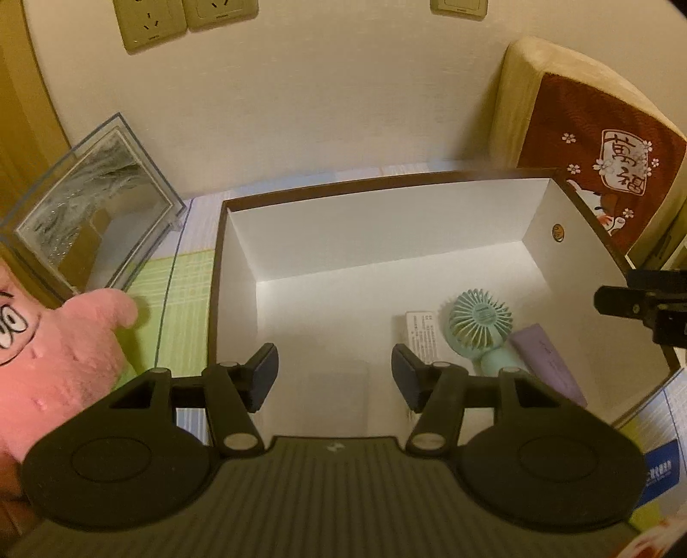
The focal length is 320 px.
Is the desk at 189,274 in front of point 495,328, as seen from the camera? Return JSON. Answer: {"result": false}
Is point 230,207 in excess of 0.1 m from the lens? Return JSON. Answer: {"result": true}
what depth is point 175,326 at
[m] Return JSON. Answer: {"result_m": 0.314}
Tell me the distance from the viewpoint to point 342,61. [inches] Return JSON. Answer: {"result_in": 13.3}
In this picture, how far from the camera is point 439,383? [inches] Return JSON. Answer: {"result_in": 3.4}
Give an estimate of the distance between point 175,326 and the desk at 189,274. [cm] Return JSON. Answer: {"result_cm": 7.0}
